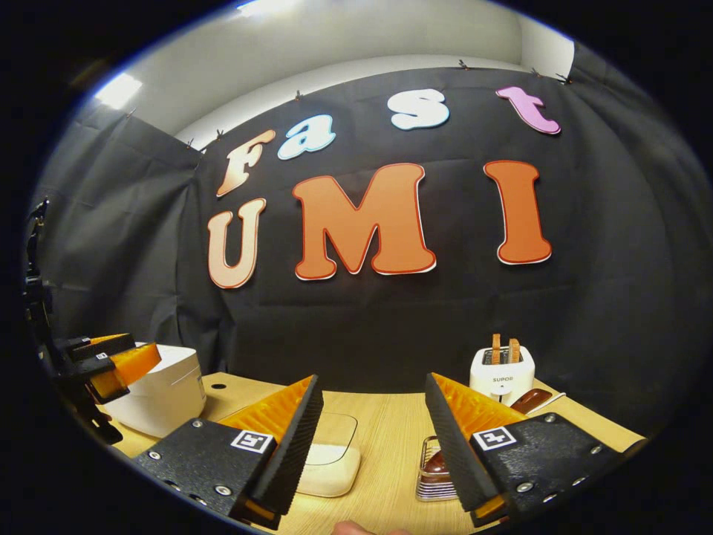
- Estimate how far from the lens the surface at x=502, y=217 is. Measure in centimetres.
- 52.0 centimeters
- Compared with the surface at x=567, y=223, is the surface at x=326, y=134 closer to the camera? Yes or no?
- no
- depth from camera for the surface at x=179, y=238
Measure in centimetres.
- 87.5 centimeters
- In the actual world, the surface at x=179, y=238 is how far from the surface at x=326, y=134 (centimetres)?
- 81.3 centimeters
